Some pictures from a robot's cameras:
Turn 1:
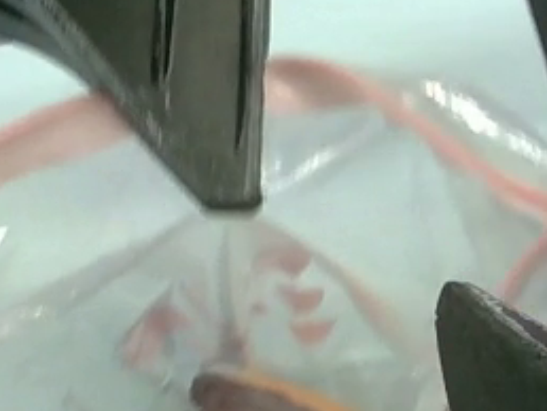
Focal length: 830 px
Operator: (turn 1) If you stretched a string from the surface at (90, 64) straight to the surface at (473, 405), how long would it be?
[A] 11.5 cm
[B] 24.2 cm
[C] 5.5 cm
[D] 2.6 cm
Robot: [A]
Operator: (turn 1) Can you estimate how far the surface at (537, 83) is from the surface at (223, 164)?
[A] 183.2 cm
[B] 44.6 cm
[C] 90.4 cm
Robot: [B]
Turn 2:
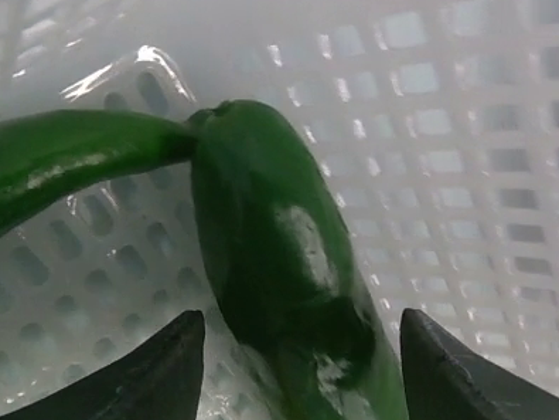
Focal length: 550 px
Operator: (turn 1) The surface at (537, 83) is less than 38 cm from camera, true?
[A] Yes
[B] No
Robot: [B]
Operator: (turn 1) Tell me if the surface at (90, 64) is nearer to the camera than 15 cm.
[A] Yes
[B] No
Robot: [B]
